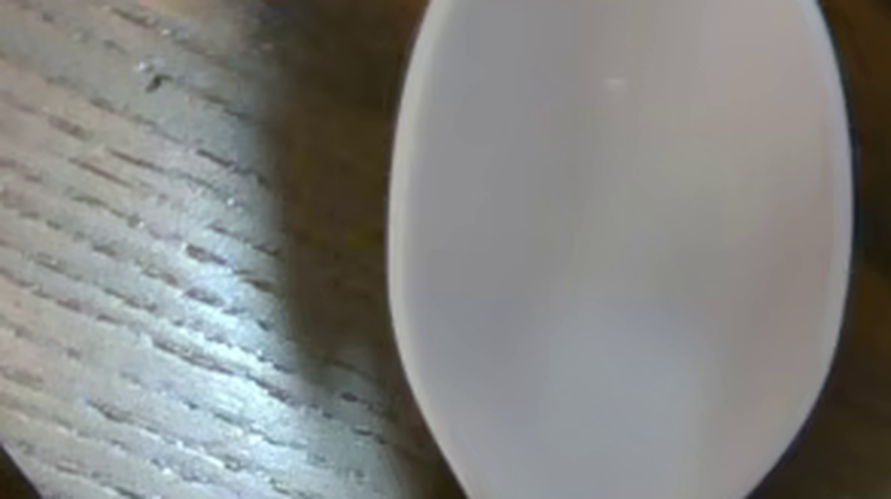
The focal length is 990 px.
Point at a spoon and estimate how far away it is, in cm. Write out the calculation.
Location: (621, 205)
Edge pixels: (396, 330), (837, 330)
Size in pixels = 837 − 396 = 441 px
Physical size ≈ 3.5 cm
Distance from the camera = focal length × physical size / size in pixels = 990 × 3.5 / 441 = 7.9 cm
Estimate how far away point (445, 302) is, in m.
0.078
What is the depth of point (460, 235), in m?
0.076
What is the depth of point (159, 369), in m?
0.088
